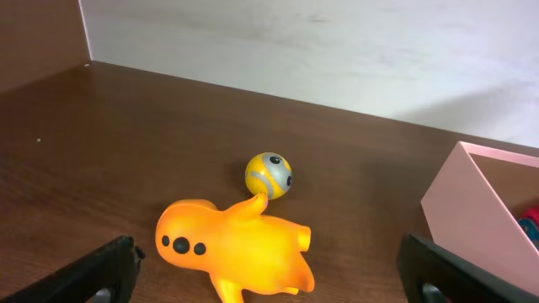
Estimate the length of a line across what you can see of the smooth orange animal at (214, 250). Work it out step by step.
Real size ≈ 12.3 cm
Endpoints: (161, 255), (309, 242)
Size in the image = sqrt((309 - 161)^2 + (255 - 242)^2) = 149 px
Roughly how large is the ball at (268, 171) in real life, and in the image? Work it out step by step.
Real size ≈ 5.3 cm
Endpoints: (268, 152), (268, 198)
Size in the image = 198 - 152 = 46 px
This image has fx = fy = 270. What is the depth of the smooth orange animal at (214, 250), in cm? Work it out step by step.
Distance from the camera = focal length * real size / size in the image = 270 * 12.3 / 149 = 22.3 cm
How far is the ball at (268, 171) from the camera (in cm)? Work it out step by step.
Distance from the camera = focal length * real size / size in the image = 270 * 5.3 / 46 = 31.1 cm
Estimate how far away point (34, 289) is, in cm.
6.0
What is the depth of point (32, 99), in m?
0.469
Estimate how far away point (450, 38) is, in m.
0.496
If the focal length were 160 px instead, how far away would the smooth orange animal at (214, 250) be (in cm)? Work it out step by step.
Distance from the camera = focal length * real size / size in the image = 160 * 12.3 / 149 = 13.2 cm
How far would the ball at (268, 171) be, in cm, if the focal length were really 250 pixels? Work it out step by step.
Distance from the camera = focal length * real size / size in the image = 250 * 5.3 / 46 = 28.8 cm
